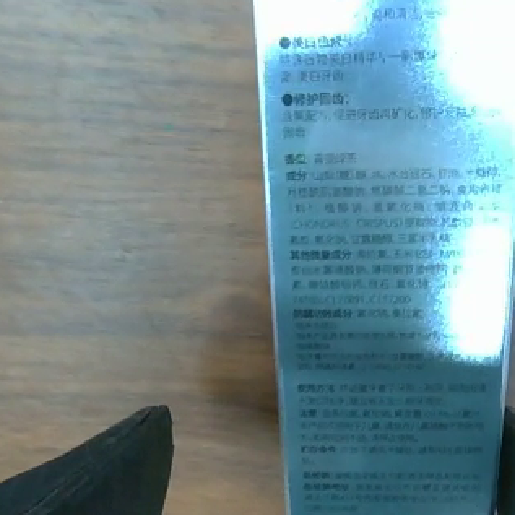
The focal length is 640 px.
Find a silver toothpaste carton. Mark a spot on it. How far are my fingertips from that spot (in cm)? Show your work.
Where the fingertips would meet: pixel (327, 420), depth ≈ 14.9 cm
Silver toothpaste carton: pixel (398, 350), depth ≈ 11.7 cm
Ahead = object depth - fingertip depth = 11.7 - 14.9 = -3.2 cm
Right of the fingertips ≈ 1.3 cm
Down from the fingertips ≈ -1.7 cm
Total distance = √(ahead² + right² + down²) = √((-3.2)² + 1.3² + (-1.7)²) = 3.8 cm
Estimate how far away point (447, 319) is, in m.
0.11
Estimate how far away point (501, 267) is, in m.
0.11
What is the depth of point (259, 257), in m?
0.15
